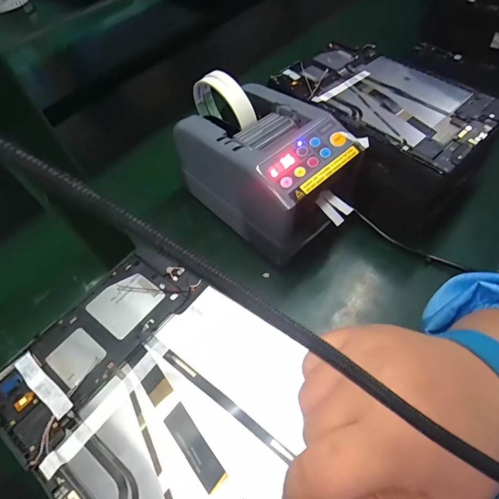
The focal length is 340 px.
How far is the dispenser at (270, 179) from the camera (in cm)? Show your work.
Edge pixels: (192, 97), (352, 211)
Actual size ≈ 21.1 cm
Size in pixels = √((352 − 192)² + (211 − 97)²) = 196 px
Depth = focal length × actual size / size in pixels = 340 × 21.1 / 196 = 36.6 cm
